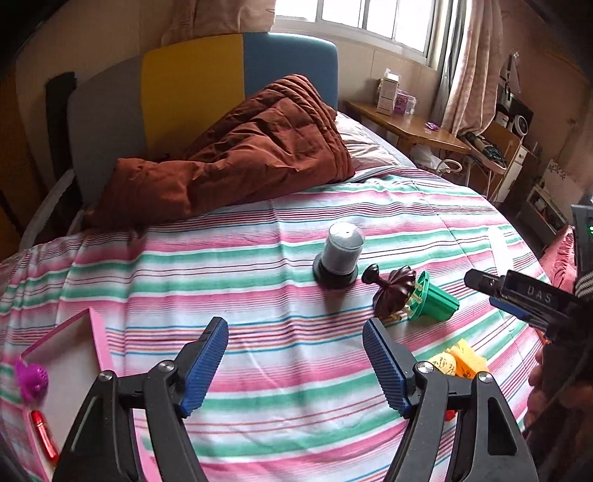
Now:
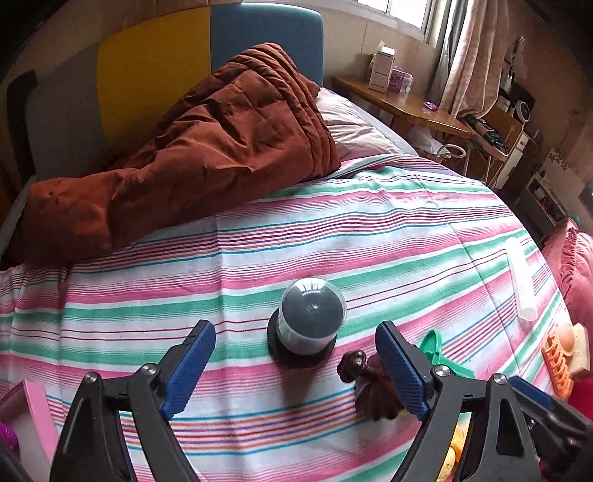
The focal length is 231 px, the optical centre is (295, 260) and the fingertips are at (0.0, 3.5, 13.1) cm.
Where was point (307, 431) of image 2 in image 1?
[342, 331]
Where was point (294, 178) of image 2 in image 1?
[323, 180]
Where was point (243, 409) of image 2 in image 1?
[297, 314]
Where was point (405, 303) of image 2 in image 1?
[403, 259]
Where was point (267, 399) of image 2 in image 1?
[313, 308]
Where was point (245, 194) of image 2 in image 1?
[291, 187]
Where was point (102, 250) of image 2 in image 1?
[183, 214]
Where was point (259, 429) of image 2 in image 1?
[308, 328]
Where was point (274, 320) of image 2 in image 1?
[318, 258]
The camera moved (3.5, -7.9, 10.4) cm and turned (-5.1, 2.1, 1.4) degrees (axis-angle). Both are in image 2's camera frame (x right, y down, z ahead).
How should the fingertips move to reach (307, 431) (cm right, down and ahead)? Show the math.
Match in image 1: (342, 331)
Lens distortion: too large to triangulate
Depth by eye ≈ 14.3 cm
Right of the camera ≈ 0.9 cm
Down from the camera ≈ 13.4 cm
From the fingertips = (right, down, depth) − fingertips = (0.9, 13.4, 14.3) − (0.0, 3.5, 13.1) = (0.9, 9.9, 1.2) cm
Is that point where the fingertips would close? no
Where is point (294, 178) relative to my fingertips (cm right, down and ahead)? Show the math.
Match in image 1: (323, 180)
Lens distortion: too large to triangulate
Depth by eye ≈ 28.7 cm
Right of the camera ≈ -0.2 cm
Down from the camera ≈ -10.6 cm
From the fingertips = (right, down, depth) − fingertips = (-0.2, -10.6, 28.7) − (0.0, 3.5, 13.1) = (-0.2, -14.1, 15.6) cm
Is that point where the fingertips would close? no
